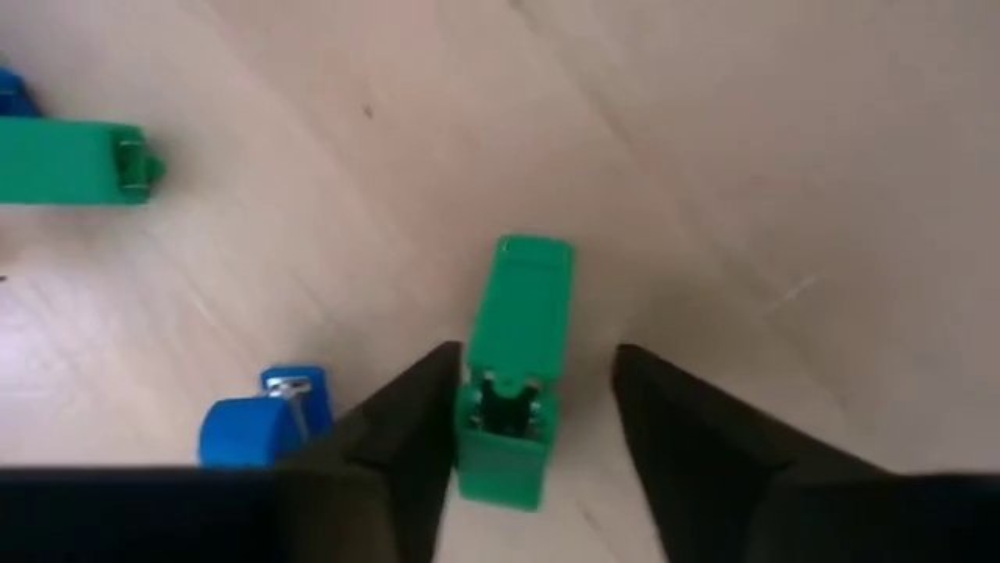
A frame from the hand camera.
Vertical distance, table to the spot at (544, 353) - 2 centimeters
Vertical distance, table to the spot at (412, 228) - 0 centimeters
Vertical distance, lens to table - 11 centimeters
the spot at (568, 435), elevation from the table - 0 centimeters
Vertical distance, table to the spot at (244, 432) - 2 centimeters
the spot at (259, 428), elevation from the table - 2 centimeters
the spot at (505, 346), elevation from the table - 2 centimeters
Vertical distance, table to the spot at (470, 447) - 3 centimeters
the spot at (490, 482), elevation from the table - 2 centimeters
